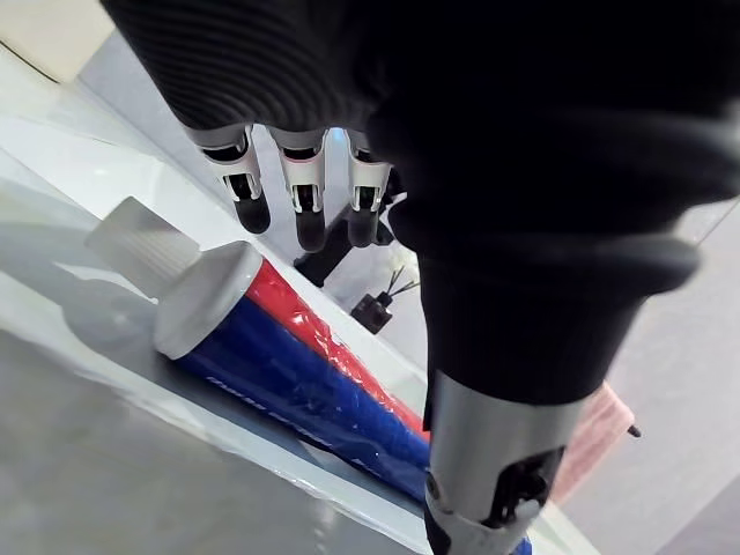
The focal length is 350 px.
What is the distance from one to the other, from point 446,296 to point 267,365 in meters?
0.04

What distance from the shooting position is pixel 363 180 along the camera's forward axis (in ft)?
0.47

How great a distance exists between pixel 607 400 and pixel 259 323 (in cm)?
76.7

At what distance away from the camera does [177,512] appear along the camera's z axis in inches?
2.33

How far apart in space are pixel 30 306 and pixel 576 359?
86 millimetres

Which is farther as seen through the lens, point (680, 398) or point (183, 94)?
point (680, 398)

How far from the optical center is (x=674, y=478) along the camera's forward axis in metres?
0.85

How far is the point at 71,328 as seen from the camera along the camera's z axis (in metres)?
0.06

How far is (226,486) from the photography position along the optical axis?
0.215 feet

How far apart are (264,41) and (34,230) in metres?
0.06

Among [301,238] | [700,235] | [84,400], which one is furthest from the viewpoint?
[700,235]

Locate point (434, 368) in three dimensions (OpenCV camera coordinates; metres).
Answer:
(0.010, 0.014, 0.061)

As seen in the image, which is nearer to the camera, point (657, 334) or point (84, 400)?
point (84, 400)

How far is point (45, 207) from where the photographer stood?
86mm

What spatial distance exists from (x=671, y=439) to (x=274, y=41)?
1.11 metres

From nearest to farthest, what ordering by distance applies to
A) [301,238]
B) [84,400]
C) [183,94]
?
[84,400] → [183,94] → [301,238]

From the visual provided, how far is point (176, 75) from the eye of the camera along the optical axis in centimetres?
7.2

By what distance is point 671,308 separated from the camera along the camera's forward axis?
0.73 m

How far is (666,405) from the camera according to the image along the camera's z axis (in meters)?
0.79

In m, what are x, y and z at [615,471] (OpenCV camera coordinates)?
(0.551, 0.420, 0.802)

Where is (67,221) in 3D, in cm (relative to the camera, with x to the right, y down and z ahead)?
(-7.8, -1.7, 8.9)

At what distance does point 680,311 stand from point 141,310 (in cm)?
95.5
